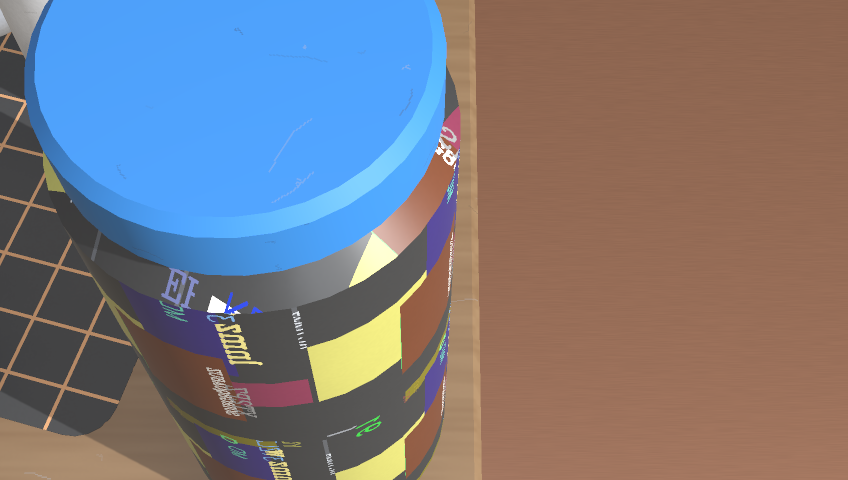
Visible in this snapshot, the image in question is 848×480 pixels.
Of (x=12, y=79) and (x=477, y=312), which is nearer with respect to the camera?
(x=477, y=312)

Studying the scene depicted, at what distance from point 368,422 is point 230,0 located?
0.089 m

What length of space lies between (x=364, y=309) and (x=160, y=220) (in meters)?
0.038

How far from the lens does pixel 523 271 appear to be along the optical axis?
1.159 meters

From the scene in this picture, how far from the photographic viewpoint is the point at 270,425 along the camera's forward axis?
0.205m

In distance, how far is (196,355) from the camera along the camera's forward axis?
0.179 metres

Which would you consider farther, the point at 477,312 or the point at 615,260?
the point at 615,260

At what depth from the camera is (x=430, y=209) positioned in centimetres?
17.0

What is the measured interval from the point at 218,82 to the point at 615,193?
3.515 ft

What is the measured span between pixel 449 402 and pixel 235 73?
15.7 centimetres

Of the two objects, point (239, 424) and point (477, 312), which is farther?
point (477, 312)

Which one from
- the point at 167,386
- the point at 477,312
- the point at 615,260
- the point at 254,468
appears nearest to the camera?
the point at 167,386

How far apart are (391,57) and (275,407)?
7.0 centimetres

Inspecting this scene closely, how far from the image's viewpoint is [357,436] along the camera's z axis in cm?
22.1

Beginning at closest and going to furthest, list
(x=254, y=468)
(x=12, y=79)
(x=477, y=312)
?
(x=254, y=468) < (x=477, y=312) < (x=12, y=79)

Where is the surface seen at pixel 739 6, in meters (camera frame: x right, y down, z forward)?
(0.367, -0.271, 1.322)

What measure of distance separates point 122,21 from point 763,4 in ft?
4.151

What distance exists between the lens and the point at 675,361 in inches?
43.81

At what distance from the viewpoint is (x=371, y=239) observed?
0.164 m

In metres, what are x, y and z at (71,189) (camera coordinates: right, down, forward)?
(-0.048, -0.007, 0.154)

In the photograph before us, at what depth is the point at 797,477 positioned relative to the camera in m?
1.059

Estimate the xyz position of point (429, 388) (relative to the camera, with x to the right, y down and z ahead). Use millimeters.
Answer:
(1, 31, 235)

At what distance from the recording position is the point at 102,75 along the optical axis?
0.157 meters
